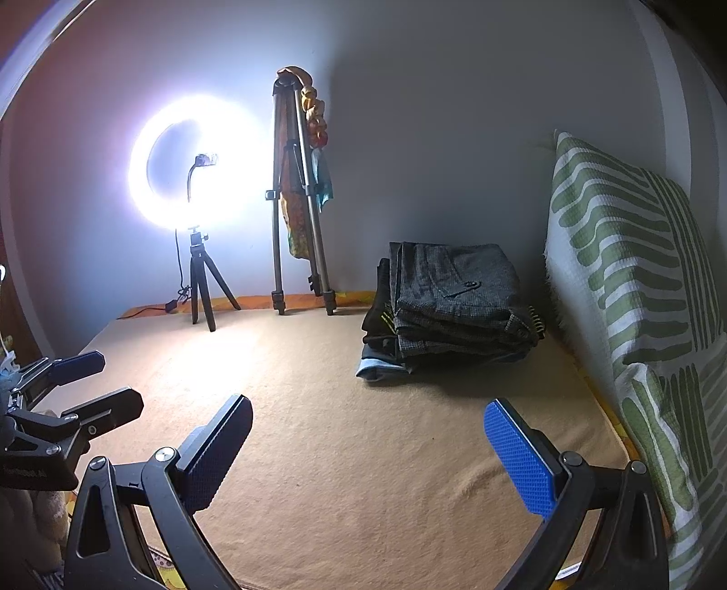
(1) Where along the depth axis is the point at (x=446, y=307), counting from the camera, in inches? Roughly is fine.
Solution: 13 in
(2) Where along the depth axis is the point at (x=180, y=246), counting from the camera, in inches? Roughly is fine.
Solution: 24 in
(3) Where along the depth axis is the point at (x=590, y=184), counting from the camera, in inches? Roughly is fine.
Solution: 14 in
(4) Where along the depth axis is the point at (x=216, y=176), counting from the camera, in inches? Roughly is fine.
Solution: 19 in
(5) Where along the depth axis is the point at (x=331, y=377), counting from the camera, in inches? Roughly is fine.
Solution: 16 in
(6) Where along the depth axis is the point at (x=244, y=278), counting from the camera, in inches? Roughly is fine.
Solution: 25 in
